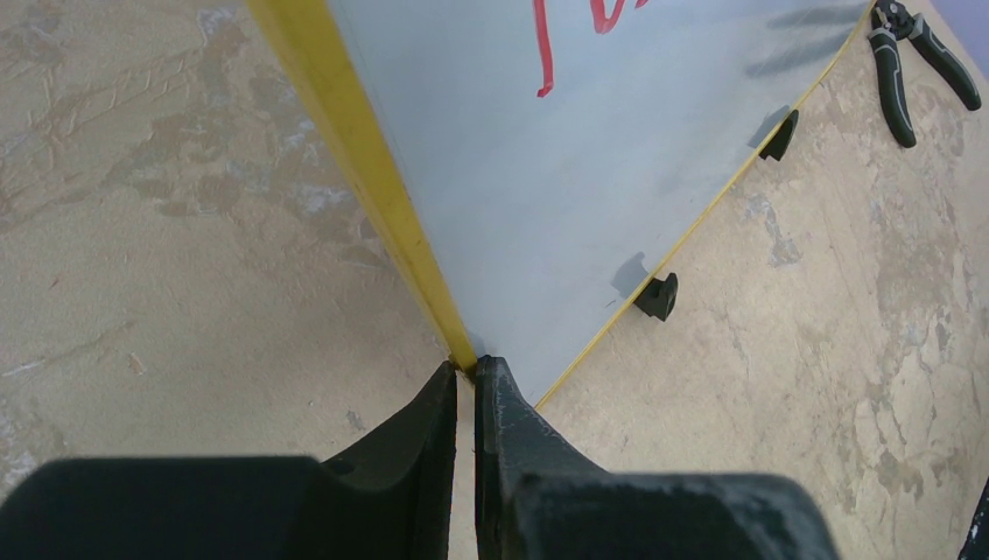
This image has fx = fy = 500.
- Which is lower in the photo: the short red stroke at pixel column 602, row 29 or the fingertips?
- the fingertips
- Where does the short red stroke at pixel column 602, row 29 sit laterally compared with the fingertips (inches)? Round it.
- 1 inch right
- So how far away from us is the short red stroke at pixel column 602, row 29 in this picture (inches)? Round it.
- approximately 4 inches
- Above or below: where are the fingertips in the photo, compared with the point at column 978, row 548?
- above
